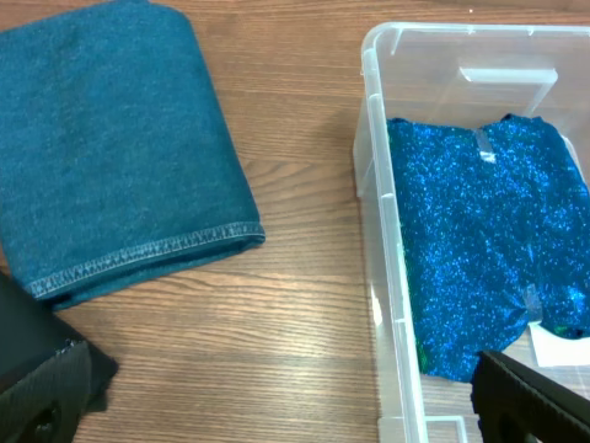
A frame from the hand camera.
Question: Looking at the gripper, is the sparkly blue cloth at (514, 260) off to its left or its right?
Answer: I'm going with right.

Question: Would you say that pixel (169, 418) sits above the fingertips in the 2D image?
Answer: No.

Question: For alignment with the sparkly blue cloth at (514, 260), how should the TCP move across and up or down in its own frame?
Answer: Move the gripper 19.8 centimeters right and 10.3 centimeters down.

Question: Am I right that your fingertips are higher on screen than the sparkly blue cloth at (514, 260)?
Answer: No.

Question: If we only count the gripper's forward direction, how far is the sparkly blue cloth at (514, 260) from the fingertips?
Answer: Around 21.5 centimeters forward.

